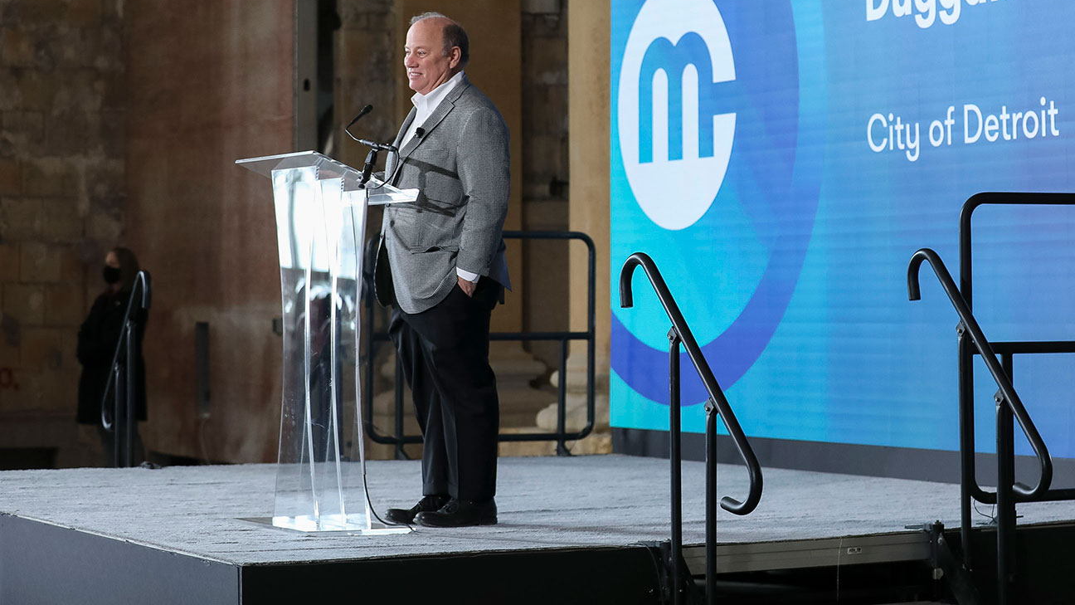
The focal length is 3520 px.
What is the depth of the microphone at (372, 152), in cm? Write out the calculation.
Opposite edges: (364, 107), (384, 185)
Physical size across the view ≈ 25.8 cm
Size in pixels = √((384 - 364)² + (185 - 107)²) = 81 px
Depth = focal length × physical size / size in pixels = 3520 × 25.8 / 81 = 1121.2 cm
